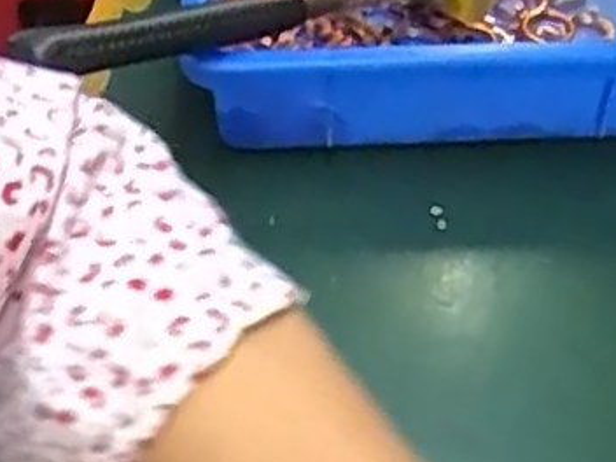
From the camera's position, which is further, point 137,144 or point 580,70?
point 580,70

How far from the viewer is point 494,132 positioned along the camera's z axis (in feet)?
1.650

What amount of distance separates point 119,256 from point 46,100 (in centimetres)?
5.1

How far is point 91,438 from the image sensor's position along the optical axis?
310mm

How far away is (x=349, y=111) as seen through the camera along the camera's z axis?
492 millimetres

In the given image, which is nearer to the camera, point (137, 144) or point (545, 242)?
point (137, 144)

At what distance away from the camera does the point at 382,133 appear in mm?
505

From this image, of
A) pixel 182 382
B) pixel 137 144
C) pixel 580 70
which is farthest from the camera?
pixel 580 70

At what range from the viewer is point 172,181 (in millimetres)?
341

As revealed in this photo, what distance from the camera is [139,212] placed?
0.330 metres

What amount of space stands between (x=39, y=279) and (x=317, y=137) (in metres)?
0.215

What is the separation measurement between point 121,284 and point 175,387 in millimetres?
35

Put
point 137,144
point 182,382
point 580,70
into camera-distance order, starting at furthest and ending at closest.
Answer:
1. point 580,70
2. point 137,144
3. point 182,382

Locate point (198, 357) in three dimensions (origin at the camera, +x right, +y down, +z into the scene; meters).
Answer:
(-0.030, 0.034, 0.306)

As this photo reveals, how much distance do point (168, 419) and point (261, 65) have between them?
20.3 centimetres

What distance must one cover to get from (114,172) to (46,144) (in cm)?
3.2

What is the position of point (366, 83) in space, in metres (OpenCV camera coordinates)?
(0.025, -0.063, 0.476)

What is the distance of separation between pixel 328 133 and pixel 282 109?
26 millimetres

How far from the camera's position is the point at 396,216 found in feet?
1.615

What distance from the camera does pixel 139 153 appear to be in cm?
35.2

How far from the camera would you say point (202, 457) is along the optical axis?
0.991 feet

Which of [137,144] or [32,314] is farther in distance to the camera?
[137,144]

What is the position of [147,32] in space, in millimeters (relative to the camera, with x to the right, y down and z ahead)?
(-62, -78, 444)
